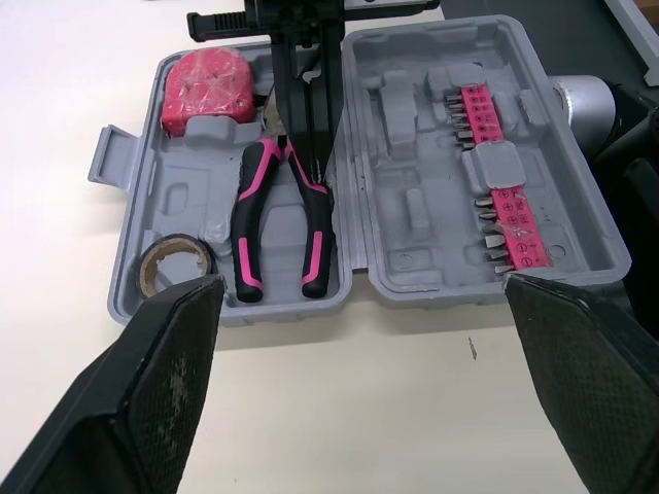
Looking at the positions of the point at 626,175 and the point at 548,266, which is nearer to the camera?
the point at 548,266

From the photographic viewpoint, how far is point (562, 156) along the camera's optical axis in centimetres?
21.5

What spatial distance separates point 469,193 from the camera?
8.57 inches

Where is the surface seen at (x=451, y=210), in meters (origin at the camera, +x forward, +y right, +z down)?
(0.218, 0.065, -0.021)

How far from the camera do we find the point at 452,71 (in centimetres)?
25.1

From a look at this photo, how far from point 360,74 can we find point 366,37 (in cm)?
2.4

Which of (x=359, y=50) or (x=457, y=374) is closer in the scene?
(x=457, y=374)

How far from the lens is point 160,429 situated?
0.209ft

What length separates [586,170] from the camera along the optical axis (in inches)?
8.06

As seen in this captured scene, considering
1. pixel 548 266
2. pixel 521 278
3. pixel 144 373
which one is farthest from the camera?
pixel 548 266

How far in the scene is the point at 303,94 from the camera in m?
0.193

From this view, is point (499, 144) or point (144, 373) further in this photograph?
point (499, 144)

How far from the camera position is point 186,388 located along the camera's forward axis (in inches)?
2.93

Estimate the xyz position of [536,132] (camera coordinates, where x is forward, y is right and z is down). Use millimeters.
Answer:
(230, 117, -67)

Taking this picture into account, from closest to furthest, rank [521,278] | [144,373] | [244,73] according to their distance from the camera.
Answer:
[144,373] < [521,278] < [244,73]

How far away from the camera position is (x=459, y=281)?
19.9cm

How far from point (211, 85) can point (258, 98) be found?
3.1 cm

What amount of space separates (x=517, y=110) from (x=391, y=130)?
0.253 ft

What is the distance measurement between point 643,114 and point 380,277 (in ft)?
0.811

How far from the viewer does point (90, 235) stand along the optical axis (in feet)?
0.799

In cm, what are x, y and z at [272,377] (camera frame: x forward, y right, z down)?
(19.3, -2.8, 6.1)

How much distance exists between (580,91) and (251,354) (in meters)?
0.315

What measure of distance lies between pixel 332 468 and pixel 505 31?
27.9cm
